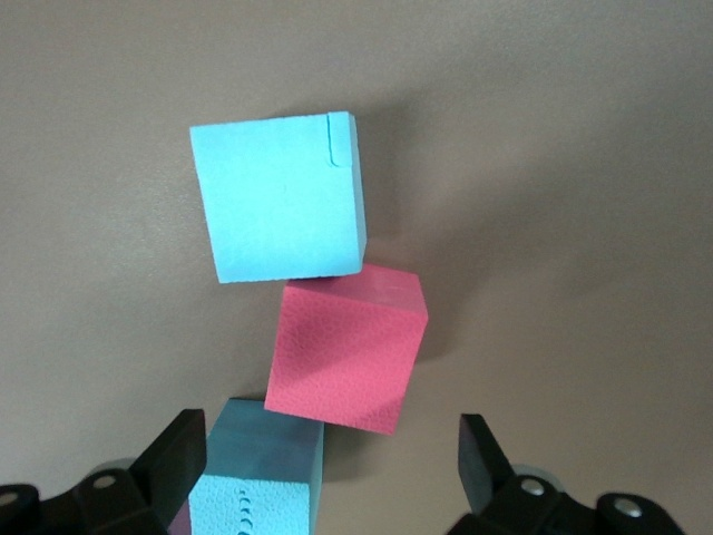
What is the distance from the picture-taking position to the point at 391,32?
198 mm

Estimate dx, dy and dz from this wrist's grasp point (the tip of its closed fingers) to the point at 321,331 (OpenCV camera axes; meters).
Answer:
(-0.006, -0.038, 0.014)

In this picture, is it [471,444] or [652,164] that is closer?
[471,444]

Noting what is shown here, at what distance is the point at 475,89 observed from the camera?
20.4 centimetres

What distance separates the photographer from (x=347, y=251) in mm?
169

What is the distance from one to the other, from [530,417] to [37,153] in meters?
0.308

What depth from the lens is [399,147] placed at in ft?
0.698

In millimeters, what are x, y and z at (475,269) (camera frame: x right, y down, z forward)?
(61, -2, 230)

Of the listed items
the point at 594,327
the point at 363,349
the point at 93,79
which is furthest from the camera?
the point at 594,327

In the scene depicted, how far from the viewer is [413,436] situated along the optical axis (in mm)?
263

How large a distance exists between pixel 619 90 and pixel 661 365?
152 mm

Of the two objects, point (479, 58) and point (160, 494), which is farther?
point (479, 58)

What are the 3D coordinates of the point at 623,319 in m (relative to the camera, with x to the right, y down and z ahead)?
(0.144, 0.026, 0.235)

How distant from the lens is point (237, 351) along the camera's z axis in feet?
0.823

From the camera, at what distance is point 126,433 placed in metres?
0.272

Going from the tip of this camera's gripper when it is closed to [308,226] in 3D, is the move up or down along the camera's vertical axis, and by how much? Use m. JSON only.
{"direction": "up", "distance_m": 0.080}

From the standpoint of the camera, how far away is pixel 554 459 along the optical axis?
26.4 centimetres

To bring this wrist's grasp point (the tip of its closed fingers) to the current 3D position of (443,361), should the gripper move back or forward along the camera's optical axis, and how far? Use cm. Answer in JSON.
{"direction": "forward", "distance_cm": 8.3}

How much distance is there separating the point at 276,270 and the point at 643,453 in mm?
249

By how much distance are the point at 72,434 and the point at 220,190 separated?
218 millimetres

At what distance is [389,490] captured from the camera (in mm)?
276

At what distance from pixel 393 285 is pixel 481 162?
0.249ft

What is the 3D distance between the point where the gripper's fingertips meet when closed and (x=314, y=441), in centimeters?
7.2

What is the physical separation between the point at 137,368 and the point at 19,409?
0.087 metres

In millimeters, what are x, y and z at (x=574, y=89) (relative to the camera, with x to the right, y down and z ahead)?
(101, -86, 202)

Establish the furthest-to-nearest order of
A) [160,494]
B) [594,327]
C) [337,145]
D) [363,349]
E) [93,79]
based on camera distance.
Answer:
1. [594,327]
2. [93,79]
3. [363,349]
4. [337,145]
5. [160,494]
